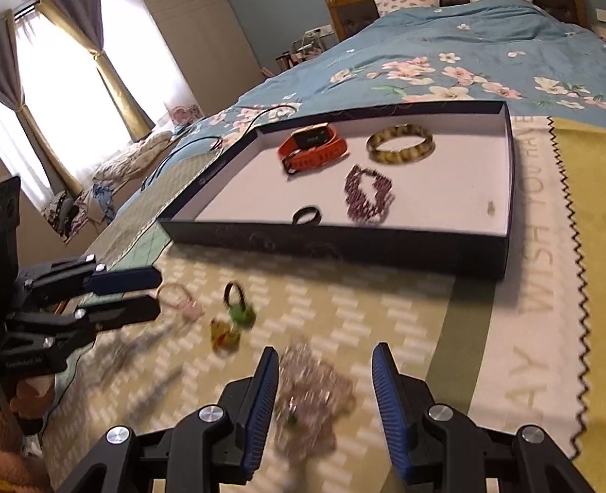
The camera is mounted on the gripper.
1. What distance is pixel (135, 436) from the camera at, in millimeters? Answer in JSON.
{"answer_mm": 64}
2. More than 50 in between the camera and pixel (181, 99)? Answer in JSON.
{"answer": true}
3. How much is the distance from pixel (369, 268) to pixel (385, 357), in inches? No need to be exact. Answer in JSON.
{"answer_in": 3}
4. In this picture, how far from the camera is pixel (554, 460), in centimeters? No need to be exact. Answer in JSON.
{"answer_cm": 4}
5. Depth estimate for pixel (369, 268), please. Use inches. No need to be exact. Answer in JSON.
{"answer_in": 7}
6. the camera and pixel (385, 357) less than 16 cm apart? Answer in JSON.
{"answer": true}
